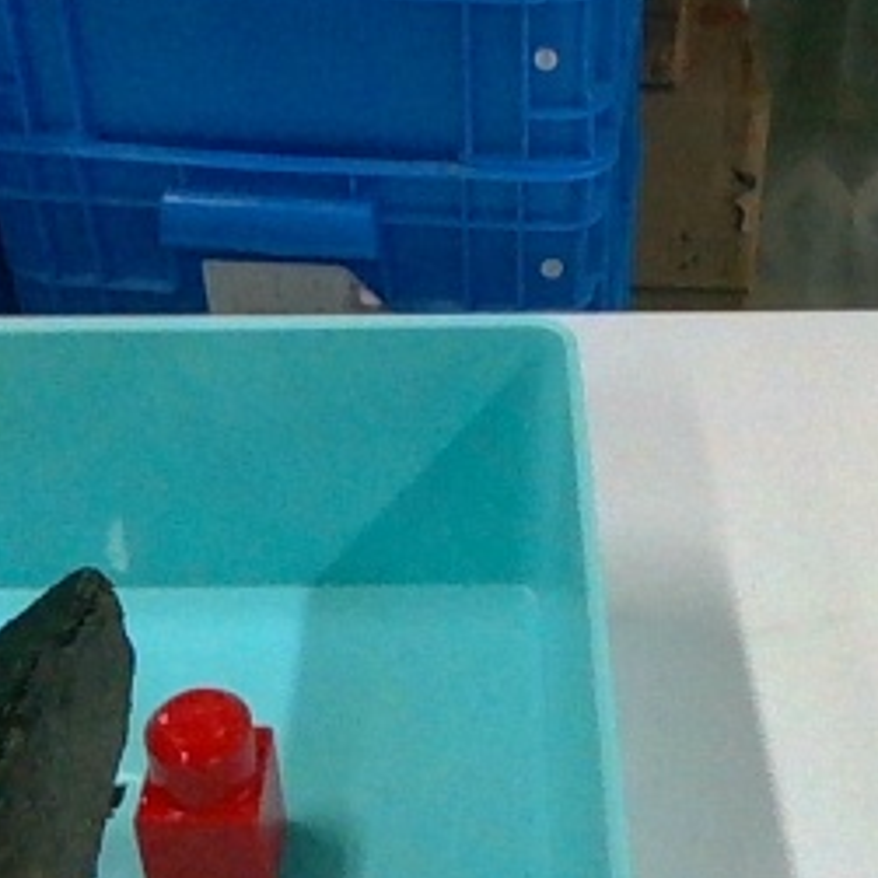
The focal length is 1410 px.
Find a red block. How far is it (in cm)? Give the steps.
Position in the image: (211, 799)
Edge pixels: (141, 804), (281, 804)
Size in the image = 281 - 141 = 140 px
Real size ≈ 3.4 cm
Depth = focal length × real size / size in the image = 1410 × 3.4 / 140 = 34.2 cm
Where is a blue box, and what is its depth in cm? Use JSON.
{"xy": [337, 519], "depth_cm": 45.3}
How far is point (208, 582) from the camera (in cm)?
46.4
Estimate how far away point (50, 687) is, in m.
0.084
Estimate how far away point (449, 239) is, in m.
0.670
